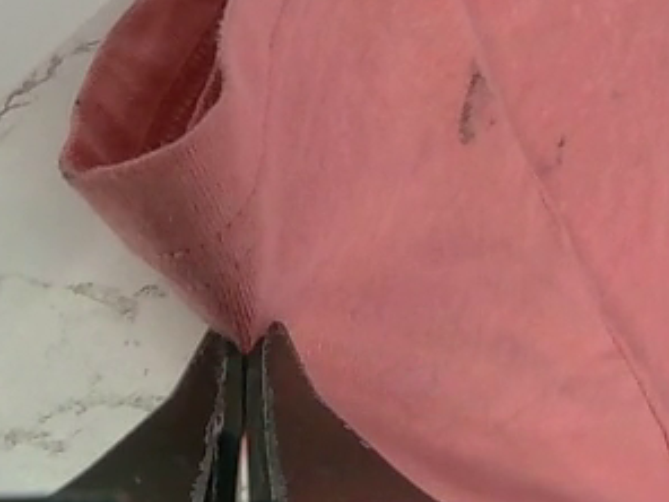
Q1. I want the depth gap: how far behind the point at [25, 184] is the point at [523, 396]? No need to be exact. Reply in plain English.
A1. The extra depth of the point at [523, 396] over the point at [25, 184] is 9cm.

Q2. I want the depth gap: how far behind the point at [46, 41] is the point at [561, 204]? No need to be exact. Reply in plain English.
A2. The extra depth of the point at [561, 204] over the point at [46, 41] is 9cm.

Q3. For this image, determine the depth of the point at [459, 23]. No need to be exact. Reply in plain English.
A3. The camera's distance to the point at [459, 23] comes out to 21cm.

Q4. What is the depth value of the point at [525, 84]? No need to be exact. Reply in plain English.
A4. The distance from the camera to the point at [525, 84] is 23cm.

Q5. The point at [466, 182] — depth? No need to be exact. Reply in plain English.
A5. From the viewpoint of this photo, the point at [466, 182] is 23cm away.

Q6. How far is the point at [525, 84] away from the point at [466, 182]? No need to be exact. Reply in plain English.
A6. The Euclidean distance from the point at [525, 84] to the point at [466, 182] measures 3cm.

